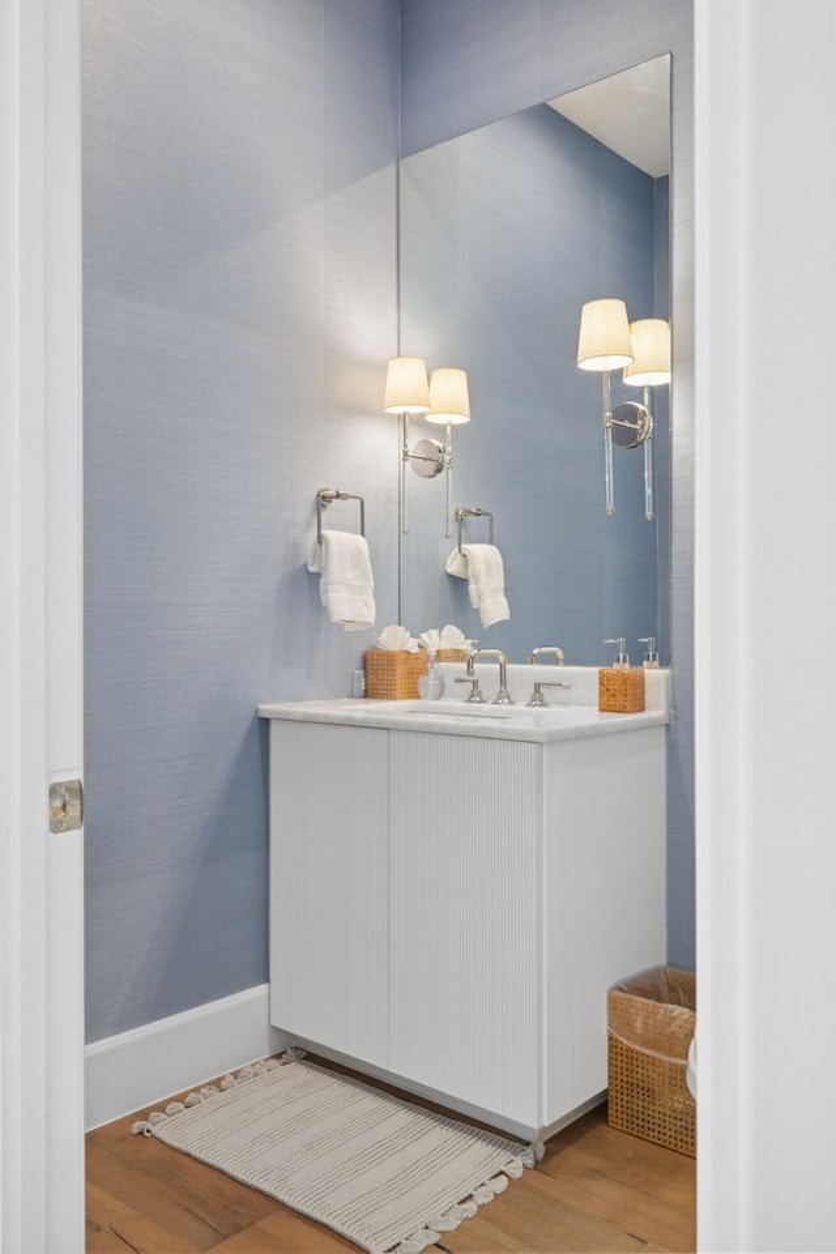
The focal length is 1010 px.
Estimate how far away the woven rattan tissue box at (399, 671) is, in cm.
280.1
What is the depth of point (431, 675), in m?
2.791
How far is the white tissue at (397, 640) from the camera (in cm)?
282.4
